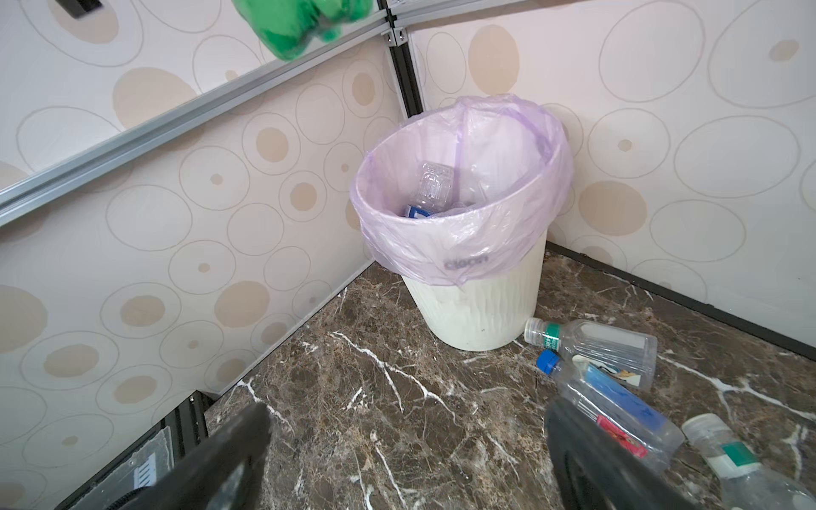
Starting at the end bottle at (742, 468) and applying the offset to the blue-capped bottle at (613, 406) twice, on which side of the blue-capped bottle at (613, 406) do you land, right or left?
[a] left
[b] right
[a]
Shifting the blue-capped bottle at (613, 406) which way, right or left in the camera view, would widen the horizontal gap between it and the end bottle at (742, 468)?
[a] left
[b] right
[a]
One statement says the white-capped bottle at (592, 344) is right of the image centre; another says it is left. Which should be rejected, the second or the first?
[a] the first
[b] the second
[b]
